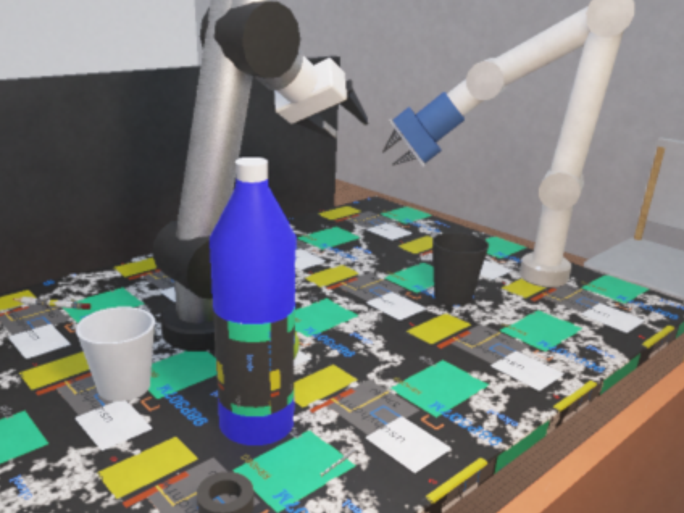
farther-by the cup at [118, 360] vs the bottle at [254, 310]	0.095 meters
farther from viewpoint pixel [350, 278] vs pixel [500, 244]	pixel [500, 244]
pixel [258, 357] depth from viewpoint	0.654 meters
pixel [260, 436] depth value	0.694 meters
pixel [258, 357] ↔ pixel [63, 110] distance	0.750 meters
pixel [457, 244]-pixel [107, 357] closer to camera	pixel [107, 357]
